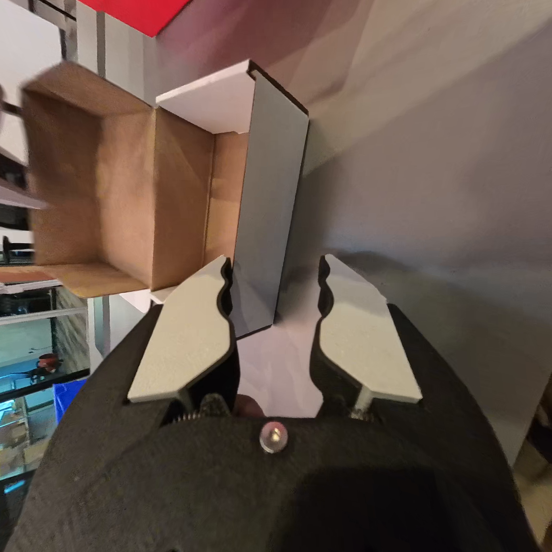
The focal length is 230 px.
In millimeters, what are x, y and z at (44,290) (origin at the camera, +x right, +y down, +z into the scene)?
(-4756, 299, 4762)

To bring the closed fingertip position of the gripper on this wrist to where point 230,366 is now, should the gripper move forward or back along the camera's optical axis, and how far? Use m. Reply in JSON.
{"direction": "back", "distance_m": 0.071}

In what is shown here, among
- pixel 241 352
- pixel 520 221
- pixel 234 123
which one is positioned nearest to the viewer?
pixel 520 221

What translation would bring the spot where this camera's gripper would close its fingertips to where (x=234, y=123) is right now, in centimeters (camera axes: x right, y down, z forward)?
(-3.2, -10.7, 3.5)

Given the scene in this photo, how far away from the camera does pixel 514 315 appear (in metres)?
0.10

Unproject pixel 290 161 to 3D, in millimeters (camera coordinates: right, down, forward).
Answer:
(10, -74, 150)

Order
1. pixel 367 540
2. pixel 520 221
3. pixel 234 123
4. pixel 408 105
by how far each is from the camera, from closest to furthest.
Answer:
pixel 367 540 → pixel 520 221 → pixel 408 105 → pixel 234 123

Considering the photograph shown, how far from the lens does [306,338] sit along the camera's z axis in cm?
16.8

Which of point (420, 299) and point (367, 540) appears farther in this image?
point (420, 299)

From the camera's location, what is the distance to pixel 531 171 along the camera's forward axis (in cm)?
9.2

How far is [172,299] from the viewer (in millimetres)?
92

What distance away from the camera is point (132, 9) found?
23.3cm

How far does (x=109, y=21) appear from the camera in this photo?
1.184ft

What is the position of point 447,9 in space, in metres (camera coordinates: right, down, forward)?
(0.077, -0.120, 0.104)

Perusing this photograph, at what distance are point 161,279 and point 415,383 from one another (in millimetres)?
210

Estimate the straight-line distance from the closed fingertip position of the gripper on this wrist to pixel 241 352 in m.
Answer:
0.11

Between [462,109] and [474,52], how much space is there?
0.072ft

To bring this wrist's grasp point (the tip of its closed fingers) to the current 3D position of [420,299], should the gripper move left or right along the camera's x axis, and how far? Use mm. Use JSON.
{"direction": "right", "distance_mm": 75}

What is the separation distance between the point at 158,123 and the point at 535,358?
0.863 ft

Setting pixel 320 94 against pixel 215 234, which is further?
pixel 215 234

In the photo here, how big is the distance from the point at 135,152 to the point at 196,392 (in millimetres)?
209

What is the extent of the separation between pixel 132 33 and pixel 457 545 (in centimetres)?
51.0

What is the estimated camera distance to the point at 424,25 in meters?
0.11

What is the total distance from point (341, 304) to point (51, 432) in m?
7.26

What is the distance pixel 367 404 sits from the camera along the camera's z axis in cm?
6.1

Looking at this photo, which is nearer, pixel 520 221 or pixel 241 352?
pixel 520 221

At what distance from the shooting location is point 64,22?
3.12 m
